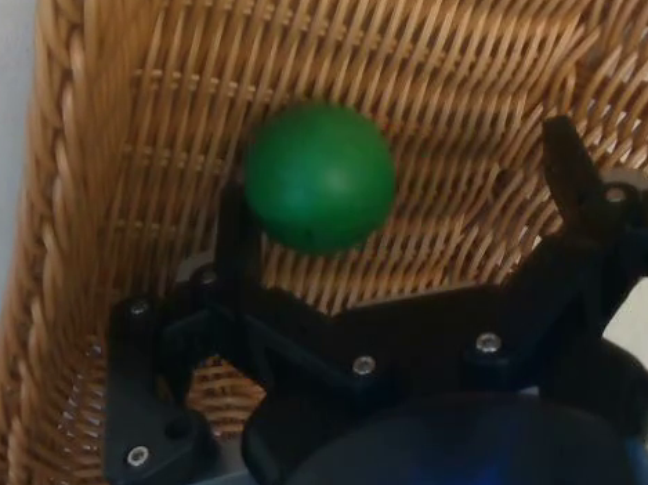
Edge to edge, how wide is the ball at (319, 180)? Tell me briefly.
Somewhere near 1.7 inches.
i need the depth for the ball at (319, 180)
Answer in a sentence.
It's roughly 8.9 inches from the lens.
